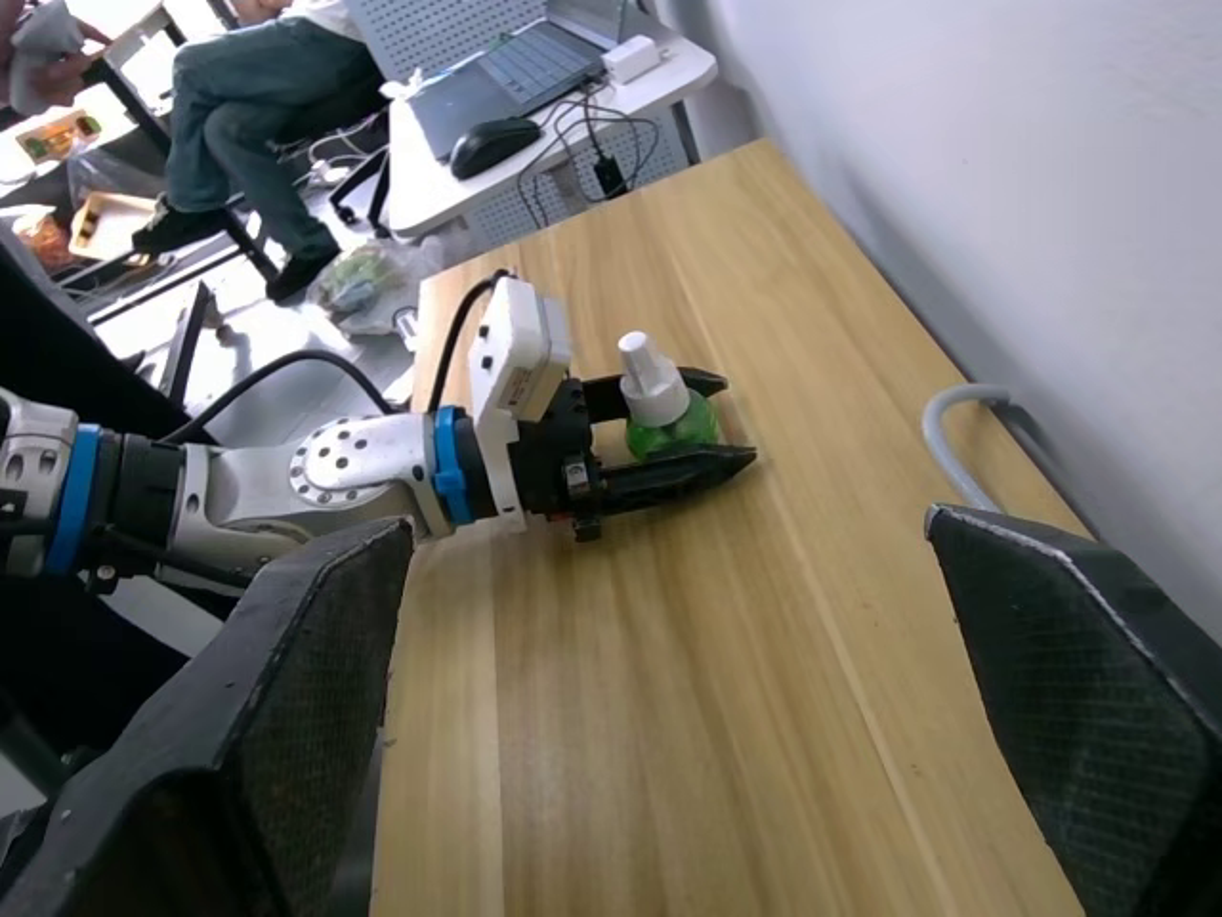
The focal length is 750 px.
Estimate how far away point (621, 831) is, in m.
0.274
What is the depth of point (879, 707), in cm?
27.1
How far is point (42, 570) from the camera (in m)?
0.292
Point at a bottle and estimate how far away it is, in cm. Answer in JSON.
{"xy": [657, 407], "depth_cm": 35.5}
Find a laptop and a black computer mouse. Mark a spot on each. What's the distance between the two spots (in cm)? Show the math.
Laptop: pixel (526, 67), depth ≈ 98.0 cm
Black computer mouse: pixel (493, 138), depth ≈ 82.6 cm
Difference across the image ≈ 16.4 cm
Depth difference = 98.0 − 82.6 = 15.4 cm
Distance = √(difference across the image² + depth difference²) = √(16.4² + 15.4²) = 22.5 cm
